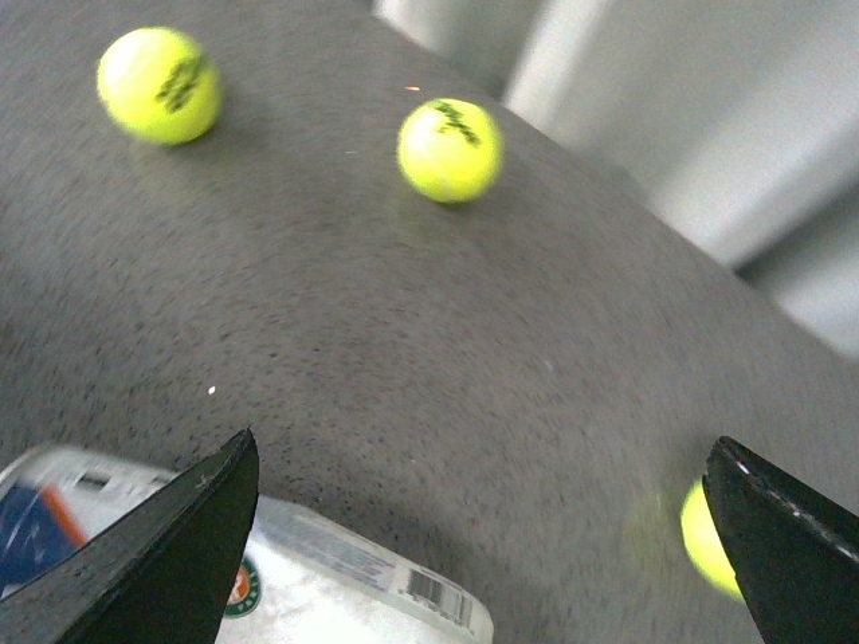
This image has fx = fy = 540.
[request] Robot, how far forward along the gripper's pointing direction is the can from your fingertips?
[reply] 0.057m
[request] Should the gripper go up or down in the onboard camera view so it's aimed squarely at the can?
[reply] Down
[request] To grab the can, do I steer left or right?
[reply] Left
